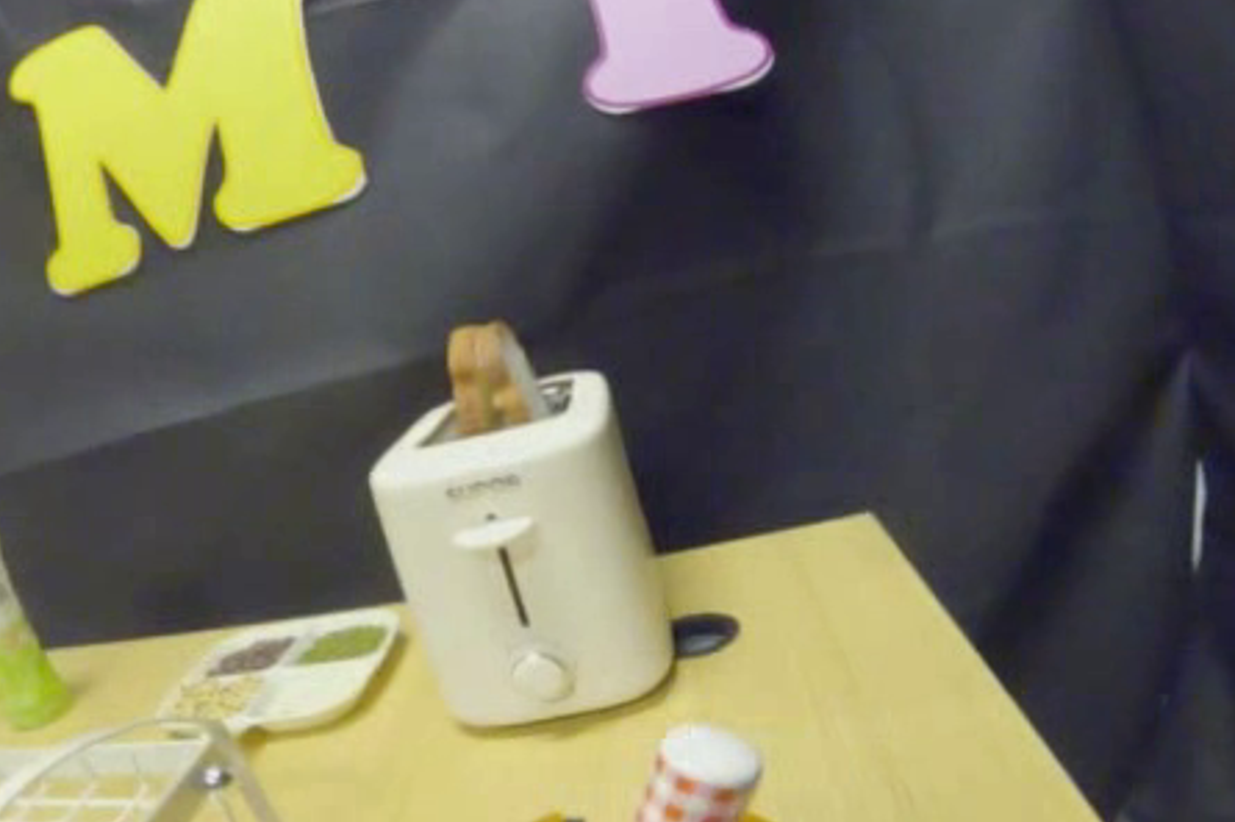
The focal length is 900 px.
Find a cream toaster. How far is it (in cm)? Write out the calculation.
Position in the image: (503, 509)
Endpoints: (403, 589), (644, 522)
Span in the image = √((644 - 403)² + (589 - 522)²) = 250 px
True span ≈ 12.4 cm
Depth = focal length · true span / span in the image = 900 · 12.4 / 250 = 44.6 cm
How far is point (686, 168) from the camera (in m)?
0.709
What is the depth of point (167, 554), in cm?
76.0
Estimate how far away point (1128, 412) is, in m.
0.722
